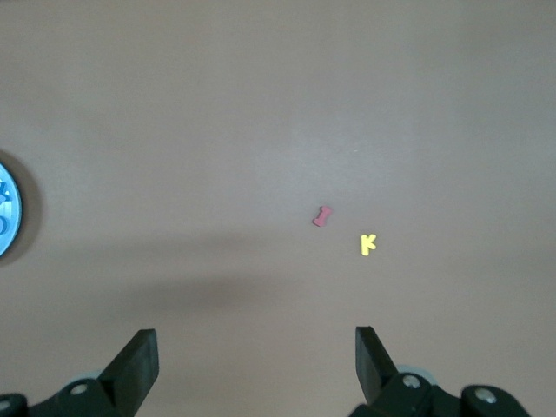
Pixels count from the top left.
What's the range from the camera to the small dark red letter near (322,216)? I need it in centimeters. Round it.
About 53cm.

How far apart are the spot at (14,221) and the small dark red letter near (322,216) in real space, point to point? I need it in centimeters. Round it.
Approximately 47cm.

Where along the depth axis is the yellow k-shaped letter near (368,244), counting from the camera? I need it in centimeters. Round it.
Roughly 53cm from the viewpoint.

What is the distance between the camera and the spot at (470,253)? I need it in centimeters. Round it.
It's roughly 54cm from the lens.

Looking at this photo, what's the depth of the spot at (360,298)? I need it in centimeters. Round it.
It's about 54cm away.

Could you estimate how far the spot at (186,41) is from the camera? I need it in centimeters. Round it.
The camera is 52cm from the spot at (186,41).

What distance separates the spot at (14,221) from the camera? I need it in centimeters. Round it.
I'd estimate 51cm.

Calculate the distance from the yellow k-shaped letter near (368,244) to the spot at (470,253). I need it in centimeters. Round it.
approx 17cm

